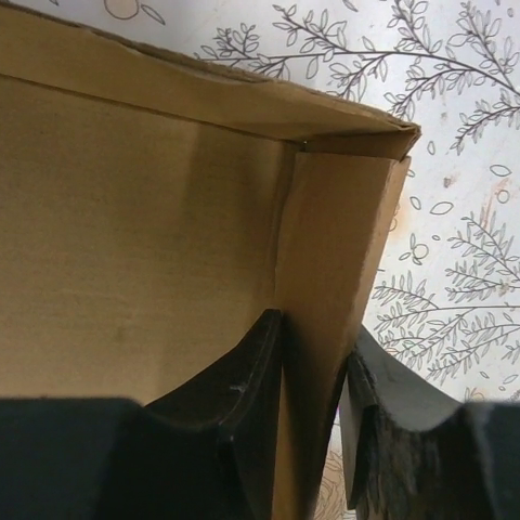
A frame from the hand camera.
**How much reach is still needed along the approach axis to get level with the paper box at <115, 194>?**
Looks like 0.9 in.

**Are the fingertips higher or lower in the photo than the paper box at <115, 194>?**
In the photo, the fingertips appear lower than the paper box at <115, 194>.

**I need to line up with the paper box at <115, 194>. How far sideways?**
2.3 in left.

